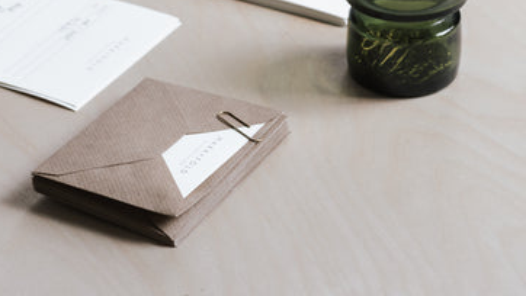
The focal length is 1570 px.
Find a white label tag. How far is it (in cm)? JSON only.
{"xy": [204, 155], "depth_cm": 69.5}
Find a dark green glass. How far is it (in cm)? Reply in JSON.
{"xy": [404, 10], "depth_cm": 71.3}
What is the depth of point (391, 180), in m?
0.68
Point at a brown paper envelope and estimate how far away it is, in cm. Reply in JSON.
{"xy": [160, 221], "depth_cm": 66.7}
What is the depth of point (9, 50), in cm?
80.4
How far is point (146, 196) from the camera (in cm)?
67.1
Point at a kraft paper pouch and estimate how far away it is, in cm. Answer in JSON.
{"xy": [143, 169], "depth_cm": 68.7}
